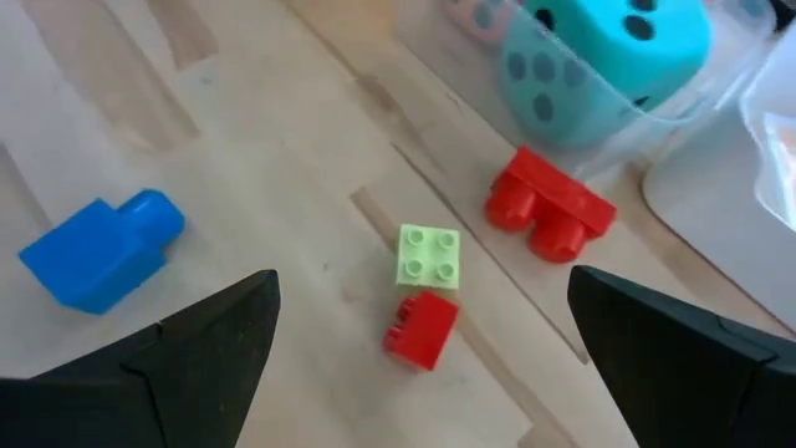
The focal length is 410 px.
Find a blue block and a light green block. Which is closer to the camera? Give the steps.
Blue block: pixel (101, 249), depth ~ 17.3 cm
Light green block: pixel (428, 254), depth ~ 20.7 cm
Compare the depths: 17.3 < 20.7
Closer to the camera: blue block
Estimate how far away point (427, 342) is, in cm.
17.9
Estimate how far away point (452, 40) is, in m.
0.244
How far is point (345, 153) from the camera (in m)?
0.244
